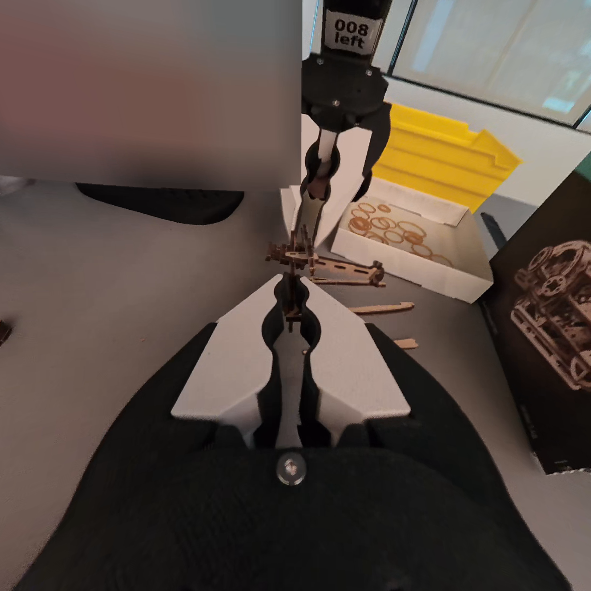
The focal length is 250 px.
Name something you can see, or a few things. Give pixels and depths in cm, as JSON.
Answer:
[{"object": "white tray", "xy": [412, 265], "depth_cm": 26.8}, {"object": "yellow bin", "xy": [448, 160], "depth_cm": 34.7}]

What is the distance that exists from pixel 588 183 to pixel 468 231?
0.158 m

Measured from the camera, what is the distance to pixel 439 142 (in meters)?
0.336

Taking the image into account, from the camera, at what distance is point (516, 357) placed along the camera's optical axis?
209 millimetres

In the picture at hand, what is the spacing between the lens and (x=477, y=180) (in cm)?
35.3

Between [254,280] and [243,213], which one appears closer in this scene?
[254,280]

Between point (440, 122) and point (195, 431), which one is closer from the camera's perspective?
point (195, 431)

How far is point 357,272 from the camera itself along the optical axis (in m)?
0.167

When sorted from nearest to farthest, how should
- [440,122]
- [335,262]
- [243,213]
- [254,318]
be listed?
[254,318] < [335,262] < [243,213] < [440,122]

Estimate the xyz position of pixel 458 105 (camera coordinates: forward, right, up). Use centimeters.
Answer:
(203.3, 133.6, 155.9)

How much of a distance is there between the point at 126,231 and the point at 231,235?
0.105 m

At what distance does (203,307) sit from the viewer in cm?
20.9

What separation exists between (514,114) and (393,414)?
2968 millimetres

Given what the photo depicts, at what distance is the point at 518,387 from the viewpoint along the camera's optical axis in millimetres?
200

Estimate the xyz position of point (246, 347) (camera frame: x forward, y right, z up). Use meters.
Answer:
(0.084, -0.017, -0.018)

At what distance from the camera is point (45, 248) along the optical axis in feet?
0.724

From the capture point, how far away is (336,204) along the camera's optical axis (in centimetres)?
17.9

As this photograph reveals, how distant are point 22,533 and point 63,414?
50 mm
